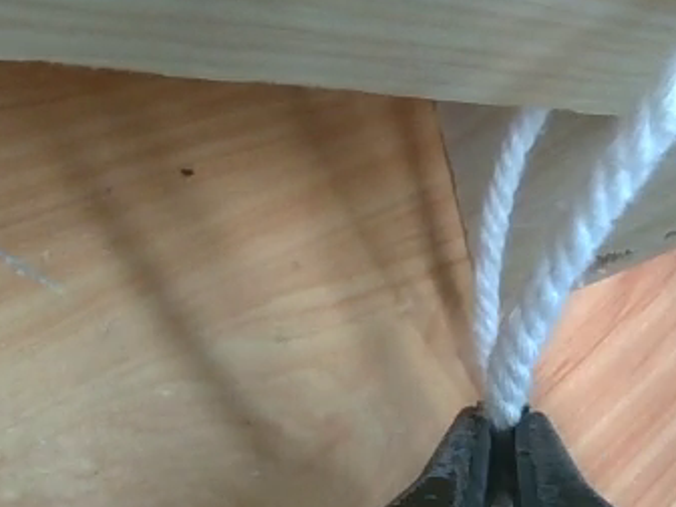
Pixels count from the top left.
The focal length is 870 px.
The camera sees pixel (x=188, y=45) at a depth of 0.094 m.
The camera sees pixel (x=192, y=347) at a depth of 0.173 m.
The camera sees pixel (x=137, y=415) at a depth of 0.164 m.
